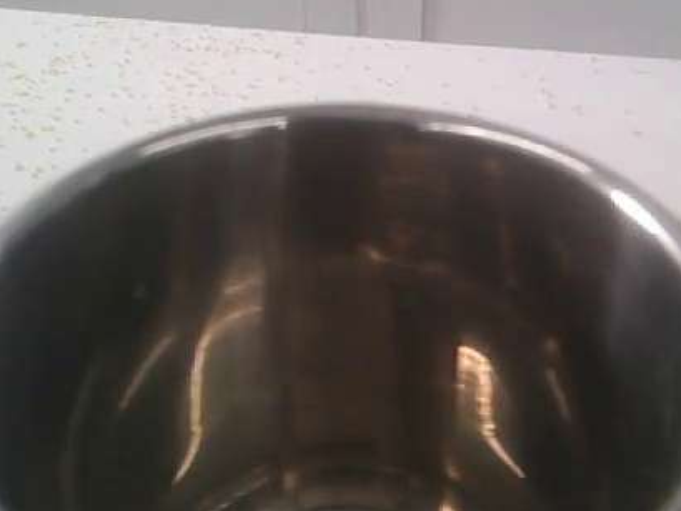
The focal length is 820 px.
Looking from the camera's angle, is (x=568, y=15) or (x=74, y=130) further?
(x=568, y=15)

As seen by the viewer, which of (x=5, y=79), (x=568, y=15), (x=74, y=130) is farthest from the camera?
(x=568, y=15)

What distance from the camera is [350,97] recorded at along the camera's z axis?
1.014 feet

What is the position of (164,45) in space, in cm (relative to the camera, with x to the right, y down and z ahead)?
(-7.8, -9.3, 36.3)

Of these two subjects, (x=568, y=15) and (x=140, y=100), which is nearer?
(x=140, y=100)

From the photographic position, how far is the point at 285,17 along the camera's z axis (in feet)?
2.755

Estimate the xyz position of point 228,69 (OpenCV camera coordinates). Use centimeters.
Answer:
(-4.6, -7.7, 33.8)

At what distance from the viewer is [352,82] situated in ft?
1.054

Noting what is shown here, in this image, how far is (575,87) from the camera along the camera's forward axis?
309 millimetres

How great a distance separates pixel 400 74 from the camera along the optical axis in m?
0.326

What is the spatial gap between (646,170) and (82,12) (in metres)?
0.793

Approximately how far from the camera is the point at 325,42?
360 mm

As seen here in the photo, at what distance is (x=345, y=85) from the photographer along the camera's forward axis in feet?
1.044

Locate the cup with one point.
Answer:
[330,380]

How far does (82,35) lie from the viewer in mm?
377

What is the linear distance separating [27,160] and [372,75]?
134mm

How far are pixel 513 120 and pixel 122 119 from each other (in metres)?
0.141

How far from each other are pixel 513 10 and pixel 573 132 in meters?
0.527
